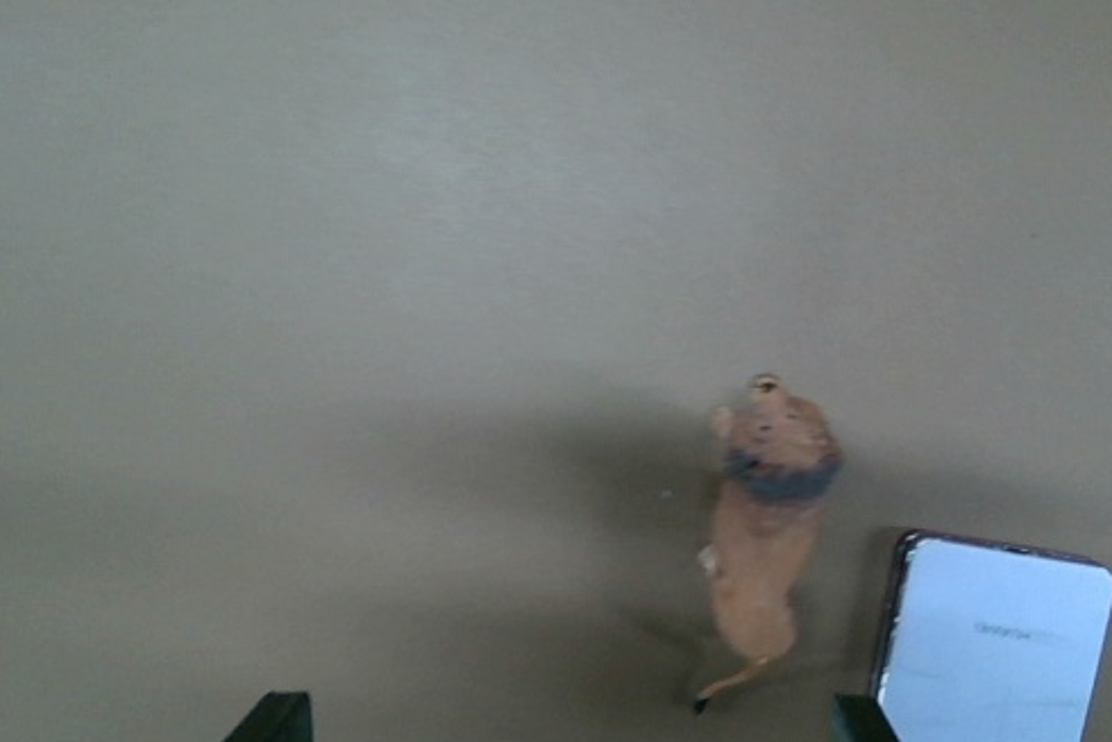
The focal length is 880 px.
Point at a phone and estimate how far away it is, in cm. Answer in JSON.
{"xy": [992, 638], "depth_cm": 30.8}
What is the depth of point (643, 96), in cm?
30.3
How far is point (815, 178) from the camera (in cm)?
30.6
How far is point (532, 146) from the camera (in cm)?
30.4
